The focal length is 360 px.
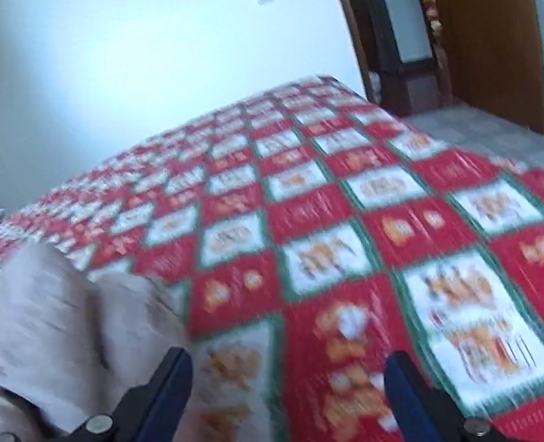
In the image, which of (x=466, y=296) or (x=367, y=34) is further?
(x=367, y=34)

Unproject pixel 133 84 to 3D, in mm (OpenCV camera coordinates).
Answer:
(-851, -864, 1971)

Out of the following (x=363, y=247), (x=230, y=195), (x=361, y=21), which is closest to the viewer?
(x=363, y=247)

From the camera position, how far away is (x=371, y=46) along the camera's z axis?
347.1cm

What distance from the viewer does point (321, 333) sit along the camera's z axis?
0.853ft

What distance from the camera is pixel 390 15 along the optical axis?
3.34 m

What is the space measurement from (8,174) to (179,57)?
58.12 inches

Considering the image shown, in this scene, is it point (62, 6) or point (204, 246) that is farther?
point (62, 6)

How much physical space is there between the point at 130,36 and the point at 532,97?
2.39 meters

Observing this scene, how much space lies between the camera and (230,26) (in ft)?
6.26

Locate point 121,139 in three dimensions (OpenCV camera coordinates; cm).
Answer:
(-96.4, -54.1, 210.6)

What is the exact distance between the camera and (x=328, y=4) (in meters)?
1.90

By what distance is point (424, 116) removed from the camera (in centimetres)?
233.5

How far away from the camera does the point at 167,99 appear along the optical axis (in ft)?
6.73

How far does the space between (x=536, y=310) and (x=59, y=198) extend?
1.30 metres

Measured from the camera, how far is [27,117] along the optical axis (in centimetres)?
191.2

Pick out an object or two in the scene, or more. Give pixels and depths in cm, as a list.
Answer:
- bedspread (409, 285): 27.0 cm
- red patchwork bed (438, 273): 26.9 cm

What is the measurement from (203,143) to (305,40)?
1494mm
